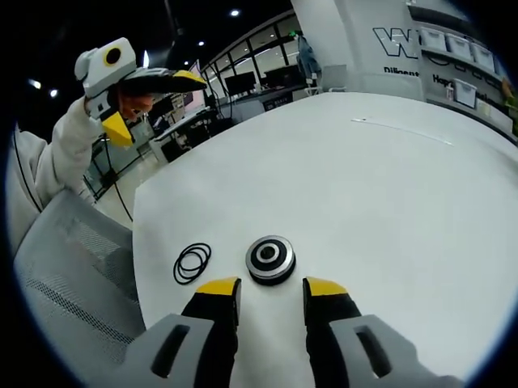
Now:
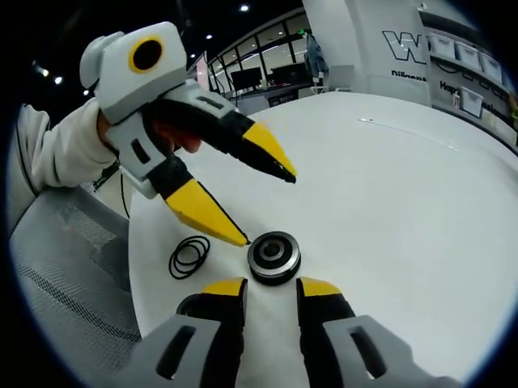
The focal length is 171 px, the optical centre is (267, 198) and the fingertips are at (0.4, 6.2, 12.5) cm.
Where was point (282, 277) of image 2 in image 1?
[278, 278]
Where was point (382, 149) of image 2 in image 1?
[376, 148]
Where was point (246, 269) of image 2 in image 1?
[245, 271]
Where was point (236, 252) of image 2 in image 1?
[235, 256]
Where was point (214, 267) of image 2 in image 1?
[216, 272]
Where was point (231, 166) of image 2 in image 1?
[227, 172]
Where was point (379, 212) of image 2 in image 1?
[372, 212]
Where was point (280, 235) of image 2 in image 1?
[275, 239]
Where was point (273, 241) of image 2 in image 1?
[269, 244]
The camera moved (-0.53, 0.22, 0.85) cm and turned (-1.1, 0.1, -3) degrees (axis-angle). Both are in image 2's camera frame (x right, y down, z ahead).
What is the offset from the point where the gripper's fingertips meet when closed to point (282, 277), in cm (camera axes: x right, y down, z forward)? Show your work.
In image 1: (278, 278)
Lens distortion: small
With the camera's turn undone = (278, 278) rotated by (1.1, -0.1, 3) degrees = (274, 274)
Shift in x = 274 - 282 = -8 px, too small to triangulate
Depth ≈ 11.6 cm
Right of the camera ≈ 1.1 cm
Down from the camera ≈ 5.8 cm
From the fingertips = (right, down, depth) - fingertips = (1.1, 5.8, 11.6) - (0.4, 6.2, 12.5) = (0.7, -0.4, -0.9) cm
If I closed now, would that point be between the fingertips? yes
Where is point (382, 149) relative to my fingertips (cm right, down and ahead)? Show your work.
In image 1: (376, 148)
Lens distortion: too large to triangulate
Depth ≈ 23.7 cm
Right of the camera ≈ 19.7 cm
Down from the camera ≈ -8.4 cm
From the fingertips = (right, down, depth) - fingertips = (19.7, -8.4, 23.7) - (0.4, 6.2, 12.5) = (19.3, -14.6, 11.2) cm
If I closed now, would that point be between the fingertips? no
